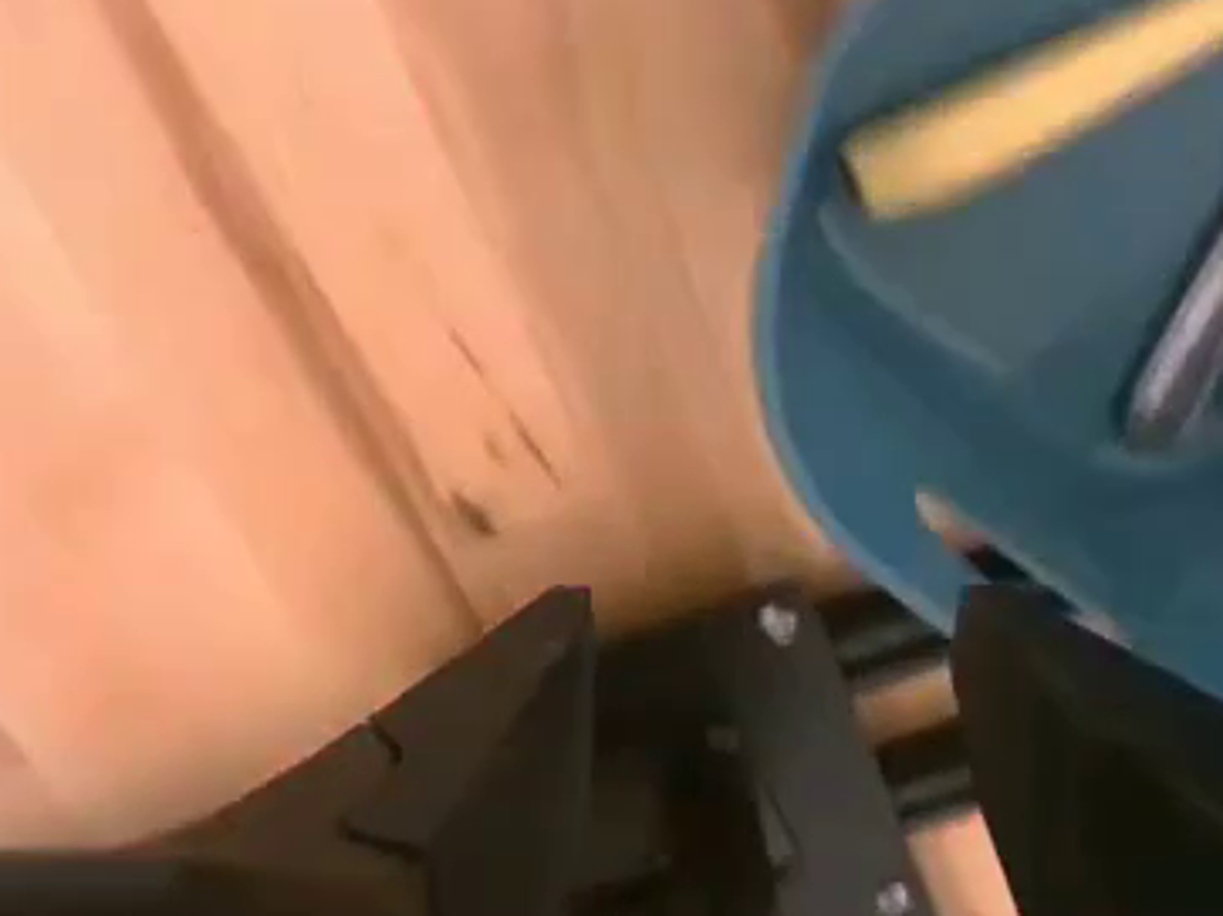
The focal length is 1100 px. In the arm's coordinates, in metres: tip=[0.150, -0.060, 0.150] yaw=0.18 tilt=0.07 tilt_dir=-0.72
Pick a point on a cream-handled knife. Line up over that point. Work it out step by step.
Cream-handled knife: at (1103, 59)
Spot straight below the gripper: (705, 239)
Error right in the picture: about 0.089 m
Error up in the picture: about 0.042 m
Picture right, in the arm's axes = (cos(yaw), sin(yaw)) = (cos(0.18), sin(0.18)) = (0.984, 0.179)
Picture up, in the arm's axes = (-sin(yaw), cos(yaw)) = (-0.179, 0.984)
Move = error right * picture right + error up * picture up = 0.089 * (0.984, 0.179) + 0.042 * (-0.179, 0.984) = (0.080, 0.057) m
New position = tip + move = (0.150, -0.060) + (0.080, 0.057) = (0.230, -0.003) m
Length of the move = sqrt(0.080^2 + 0.057^2) = 0.098 m
Lined up already (within 0.02 m)? 0.098 >= 0.02, so no
